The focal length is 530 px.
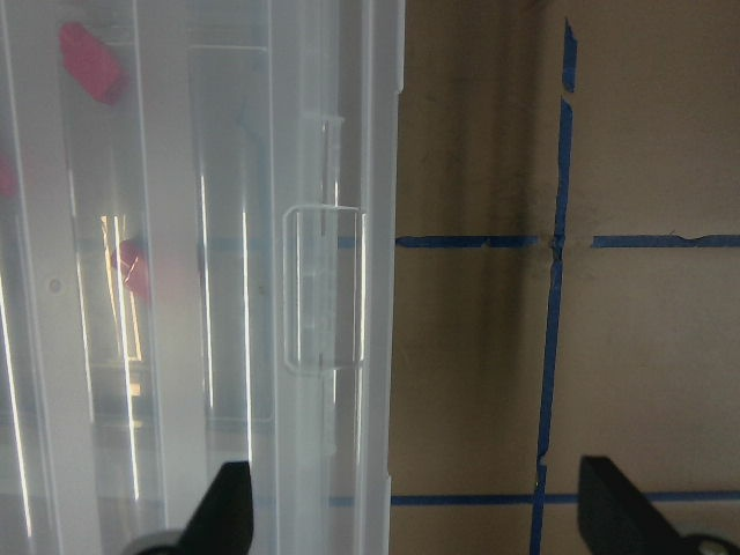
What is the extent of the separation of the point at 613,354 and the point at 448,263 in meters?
0.17

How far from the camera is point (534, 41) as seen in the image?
0.41 m

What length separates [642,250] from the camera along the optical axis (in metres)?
0.45

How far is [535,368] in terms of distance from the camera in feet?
1.54

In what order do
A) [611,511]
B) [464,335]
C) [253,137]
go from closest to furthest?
1. [611,511]
2. [253,137]
3. [464,335]

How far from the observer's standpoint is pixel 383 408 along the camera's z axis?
27.3 cm

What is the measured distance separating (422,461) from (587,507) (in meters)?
0.36

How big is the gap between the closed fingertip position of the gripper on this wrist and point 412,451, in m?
0.34

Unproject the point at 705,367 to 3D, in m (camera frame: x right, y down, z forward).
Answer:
(0.291, 0.083, 0.472)

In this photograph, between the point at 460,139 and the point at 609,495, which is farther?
the point at 460,139

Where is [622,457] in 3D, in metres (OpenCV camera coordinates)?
(0.225, 0.168, 0.488)

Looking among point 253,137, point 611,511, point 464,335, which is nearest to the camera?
point 611,511

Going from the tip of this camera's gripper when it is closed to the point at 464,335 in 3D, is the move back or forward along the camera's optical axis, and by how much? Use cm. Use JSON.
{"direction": "forward", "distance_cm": 30.2}

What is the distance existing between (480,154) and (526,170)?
0.132ft

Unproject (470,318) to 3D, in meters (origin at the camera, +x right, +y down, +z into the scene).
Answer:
(0.080, 0.038, 0.458)

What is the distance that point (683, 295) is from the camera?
458mm

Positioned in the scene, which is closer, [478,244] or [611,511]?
[611,511]

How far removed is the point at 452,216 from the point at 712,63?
0.24m

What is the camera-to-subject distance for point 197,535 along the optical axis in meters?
0.11

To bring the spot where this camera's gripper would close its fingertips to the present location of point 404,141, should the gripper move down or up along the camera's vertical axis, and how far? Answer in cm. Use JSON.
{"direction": "up", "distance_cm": 16.7}

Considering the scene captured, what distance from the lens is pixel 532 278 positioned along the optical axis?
17.81 inches

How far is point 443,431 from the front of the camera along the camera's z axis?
1.572ft

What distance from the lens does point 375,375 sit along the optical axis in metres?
0.27

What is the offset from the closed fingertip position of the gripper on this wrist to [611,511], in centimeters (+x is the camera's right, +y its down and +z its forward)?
(4.4, -0.4, -3.4)

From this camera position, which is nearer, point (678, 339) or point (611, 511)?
point (611, 511)

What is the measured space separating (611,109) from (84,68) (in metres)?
0.40

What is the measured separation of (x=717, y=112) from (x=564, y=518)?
1.242 feet
